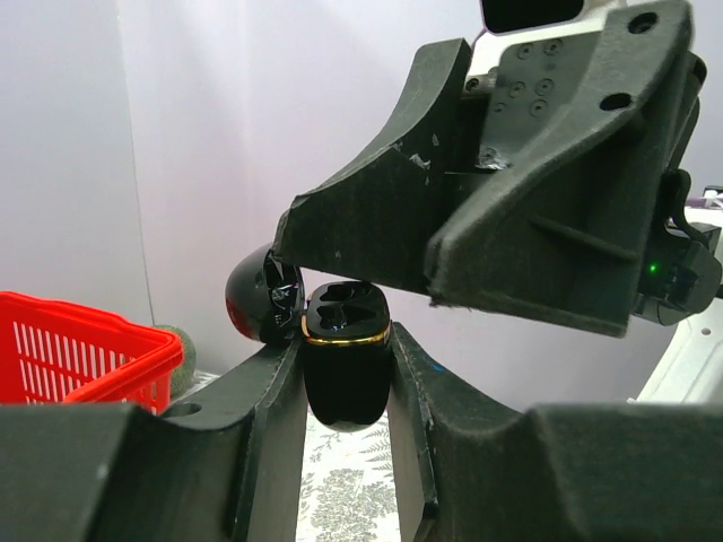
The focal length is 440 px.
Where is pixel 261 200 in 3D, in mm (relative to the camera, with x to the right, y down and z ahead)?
(-154, -126, 750)

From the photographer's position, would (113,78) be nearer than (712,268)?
No

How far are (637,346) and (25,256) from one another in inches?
35.60

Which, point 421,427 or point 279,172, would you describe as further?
point 279,172

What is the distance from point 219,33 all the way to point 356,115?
259 mm

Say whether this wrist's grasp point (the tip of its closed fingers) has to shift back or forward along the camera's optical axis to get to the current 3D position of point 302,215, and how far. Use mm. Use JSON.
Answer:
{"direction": "back", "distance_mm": 32}

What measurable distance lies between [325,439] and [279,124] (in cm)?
49.3

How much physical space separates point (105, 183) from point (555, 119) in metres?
0.813

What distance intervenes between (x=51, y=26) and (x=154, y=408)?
1.962 ft

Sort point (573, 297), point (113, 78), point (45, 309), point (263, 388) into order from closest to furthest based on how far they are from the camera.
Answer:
point (263, 388) < point (573, 297) < point (45, 309) < point (113, 78)

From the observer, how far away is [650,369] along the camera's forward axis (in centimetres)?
63.1

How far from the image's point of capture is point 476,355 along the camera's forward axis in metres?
0.705

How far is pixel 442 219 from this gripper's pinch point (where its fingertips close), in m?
0.057

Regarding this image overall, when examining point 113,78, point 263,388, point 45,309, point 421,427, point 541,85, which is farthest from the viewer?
point 113,78

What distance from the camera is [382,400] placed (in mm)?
122

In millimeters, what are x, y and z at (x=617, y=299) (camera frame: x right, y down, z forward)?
(77, 7, 128)

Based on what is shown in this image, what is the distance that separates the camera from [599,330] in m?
0.124

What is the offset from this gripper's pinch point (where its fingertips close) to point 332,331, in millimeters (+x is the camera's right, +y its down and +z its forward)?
(-4, -3, -34)

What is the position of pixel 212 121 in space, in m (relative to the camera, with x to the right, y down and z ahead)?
(-0.233, -0.257, 0.737)

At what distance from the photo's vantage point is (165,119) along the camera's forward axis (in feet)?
2.508

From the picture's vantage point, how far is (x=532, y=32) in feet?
0.590

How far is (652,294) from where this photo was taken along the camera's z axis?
23.8cm

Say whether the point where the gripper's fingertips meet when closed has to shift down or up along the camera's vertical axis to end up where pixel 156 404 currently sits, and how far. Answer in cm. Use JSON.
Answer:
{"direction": "down", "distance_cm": 10.7}

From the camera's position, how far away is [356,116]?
25.97 inches

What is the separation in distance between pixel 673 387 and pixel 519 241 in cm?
39.9

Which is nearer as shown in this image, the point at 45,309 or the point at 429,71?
the point at 429,71

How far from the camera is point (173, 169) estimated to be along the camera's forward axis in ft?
2.593
